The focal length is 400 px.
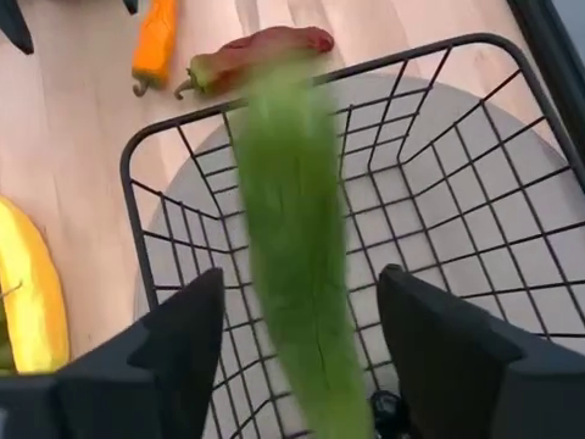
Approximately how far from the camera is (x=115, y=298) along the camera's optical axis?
0.993 ft

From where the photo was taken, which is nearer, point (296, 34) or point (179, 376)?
point (179, 376)

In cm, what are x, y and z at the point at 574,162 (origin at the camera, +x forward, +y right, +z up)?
(19.6, 13.5, 2.7)

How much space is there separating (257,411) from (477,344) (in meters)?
0.245

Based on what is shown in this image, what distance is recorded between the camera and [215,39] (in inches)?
13.89

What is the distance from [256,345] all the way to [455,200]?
18.7 centimetres

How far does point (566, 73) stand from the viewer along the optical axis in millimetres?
333

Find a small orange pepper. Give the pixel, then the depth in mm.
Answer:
(157, 44), 318 mm

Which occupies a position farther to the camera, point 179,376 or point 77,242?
point 77,242

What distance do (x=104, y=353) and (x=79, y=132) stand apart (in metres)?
0.330

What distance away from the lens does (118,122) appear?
1.102 feet

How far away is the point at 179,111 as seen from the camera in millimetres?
339

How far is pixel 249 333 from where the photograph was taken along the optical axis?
0.979 ft

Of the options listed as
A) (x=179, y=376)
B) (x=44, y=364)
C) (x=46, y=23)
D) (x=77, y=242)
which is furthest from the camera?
(x=46, y=23)

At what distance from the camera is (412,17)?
1.199 feet

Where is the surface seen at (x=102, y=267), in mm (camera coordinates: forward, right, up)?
(308, -153, -39)

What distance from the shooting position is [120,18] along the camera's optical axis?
1.175 ft

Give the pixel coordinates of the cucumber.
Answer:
(293, 244)

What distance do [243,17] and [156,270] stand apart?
23.9 cm
